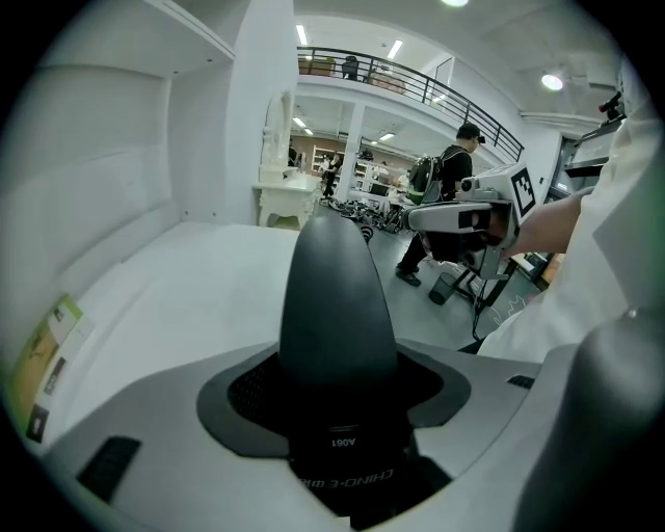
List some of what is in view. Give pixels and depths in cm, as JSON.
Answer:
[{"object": "handset", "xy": [336, 295], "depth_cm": 8.7}]

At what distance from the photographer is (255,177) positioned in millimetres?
984

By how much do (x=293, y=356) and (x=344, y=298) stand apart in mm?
41

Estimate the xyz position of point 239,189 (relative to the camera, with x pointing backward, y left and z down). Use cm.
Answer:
(-82.5, 57.7, -46.8)

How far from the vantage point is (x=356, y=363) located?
0.07 meters

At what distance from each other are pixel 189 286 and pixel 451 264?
2773 mm

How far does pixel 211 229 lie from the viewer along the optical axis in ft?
1.36

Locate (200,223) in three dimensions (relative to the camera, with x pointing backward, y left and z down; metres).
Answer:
(-0.430, 0.454, -0.142)

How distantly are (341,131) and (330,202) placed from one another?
2.66 meters

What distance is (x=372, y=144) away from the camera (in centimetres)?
405.7

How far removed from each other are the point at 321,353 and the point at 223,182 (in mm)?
525

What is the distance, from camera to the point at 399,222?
257.7cm

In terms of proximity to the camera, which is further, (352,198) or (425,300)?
(352,198)

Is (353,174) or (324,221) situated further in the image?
(353,174)

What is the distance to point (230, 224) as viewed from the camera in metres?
0.45

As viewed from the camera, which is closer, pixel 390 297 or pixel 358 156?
pixel 390 297

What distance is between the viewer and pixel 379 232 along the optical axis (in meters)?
2.61

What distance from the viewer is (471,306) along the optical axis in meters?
1.40
